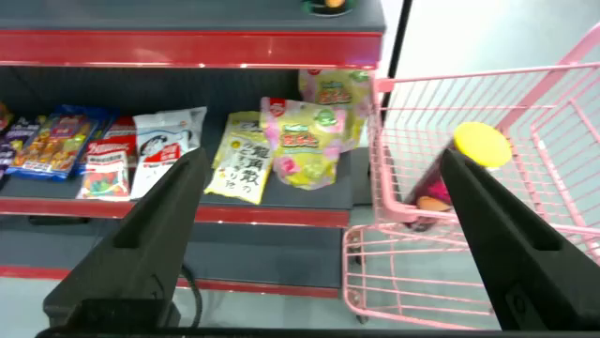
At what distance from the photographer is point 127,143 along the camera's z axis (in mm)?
750

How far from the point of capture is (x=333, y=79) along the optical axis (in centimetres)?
68.3

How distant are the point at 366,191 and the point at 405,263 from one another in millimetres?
315

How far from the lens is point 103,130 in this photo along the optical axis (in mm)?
829

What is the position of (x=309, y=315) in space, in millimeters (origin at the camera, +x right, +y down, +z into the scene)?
(37, 487, 1028)

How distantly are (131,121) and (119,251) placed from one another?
902 mm

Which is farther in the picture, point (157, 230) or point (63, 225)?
point (63, 225)

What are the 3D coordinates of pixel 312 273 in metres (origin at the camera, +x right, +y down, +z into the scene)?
(0.045, 0.335, 0.992)

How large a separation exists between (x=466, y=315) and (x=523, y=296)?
115.9 cm

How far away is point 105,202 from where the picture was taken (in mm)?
710

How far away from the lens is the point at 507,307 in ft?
0.28

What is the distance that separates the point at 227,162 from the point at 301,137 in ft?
0.68

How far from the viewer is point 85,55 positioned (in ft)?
1.23

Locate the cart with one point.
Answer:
(412, 112)

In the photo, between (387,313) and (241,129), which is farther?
(387,313)

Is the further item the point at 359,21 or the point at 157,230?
the point at 359,21

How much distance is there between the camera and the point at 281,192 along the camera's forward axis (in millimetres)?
707

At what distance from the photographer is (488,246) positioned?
0.09 meters
